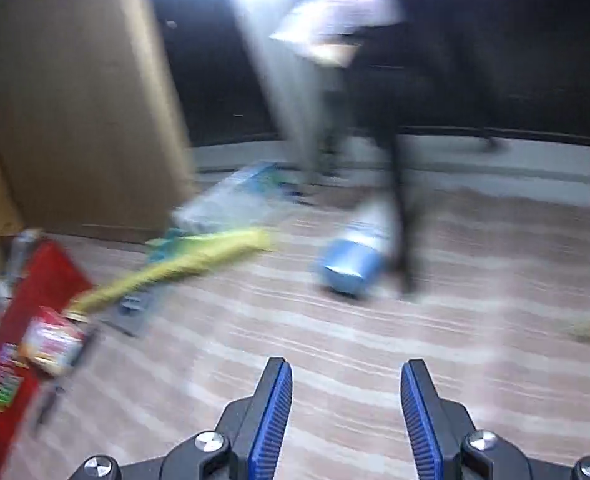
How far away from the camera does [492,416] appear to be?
17.5 centimetres

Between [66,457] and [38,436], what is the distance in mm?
60

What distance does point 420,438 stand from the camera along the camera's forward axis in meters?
0.08

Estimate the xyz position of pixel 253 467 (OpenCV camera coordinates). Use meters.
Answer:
(-0.010, 0.047, 0.070)

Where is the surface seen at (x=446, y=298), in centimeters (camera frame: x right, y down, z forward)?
(10.3, 3.9, 24.5)

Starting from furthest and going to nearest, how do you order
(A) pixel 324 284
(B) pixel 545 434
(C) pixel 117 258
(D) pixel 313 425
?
(C) pixel 117 258 → (A) pixel 324 284 → (D) pixel 313 425 → (B) pixel 545 434

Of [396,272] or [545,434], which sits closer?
[545,434]

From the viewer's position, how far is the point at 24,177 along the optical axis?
0.55 meters

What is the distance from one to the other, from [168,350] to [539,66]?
1.308ft

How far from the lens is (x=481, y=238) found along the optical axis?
0.891 feet

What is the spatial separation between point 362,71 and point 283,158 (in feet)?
0.72

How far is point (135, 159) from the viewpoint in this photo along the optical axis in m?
0.36

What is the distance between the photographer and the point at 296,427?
0.707 feet

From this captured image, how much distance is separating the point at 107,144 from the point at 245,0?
0.21 metres

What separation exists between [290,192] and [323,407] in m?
0.23

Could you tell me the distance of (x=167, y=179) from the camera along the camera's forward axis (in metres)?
0.35

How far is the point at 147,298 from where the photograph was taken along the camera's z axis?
1.167ft

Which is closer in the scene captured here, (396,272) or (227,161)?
(396,272)

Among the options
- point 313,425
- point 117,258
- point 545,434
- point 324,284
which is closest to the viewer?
point 545,434

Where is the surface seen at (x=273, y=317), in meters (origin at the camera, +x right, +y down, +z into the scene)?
(-0.017, 0.059, 0.288)

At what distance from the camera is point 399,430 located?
19.1 cm

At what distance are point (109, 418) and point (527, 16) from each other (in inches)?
18.75

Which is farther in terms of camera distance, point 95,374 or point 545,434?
point 95,374
